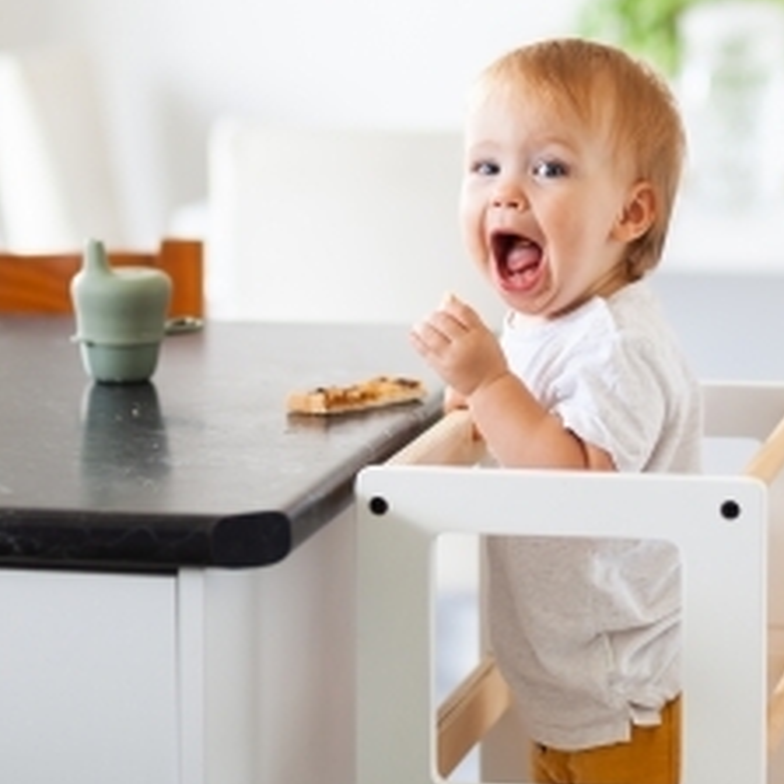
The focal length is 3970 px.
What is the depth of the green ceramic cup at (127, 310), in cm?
275.0
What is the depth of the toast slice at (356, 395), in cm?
267.1
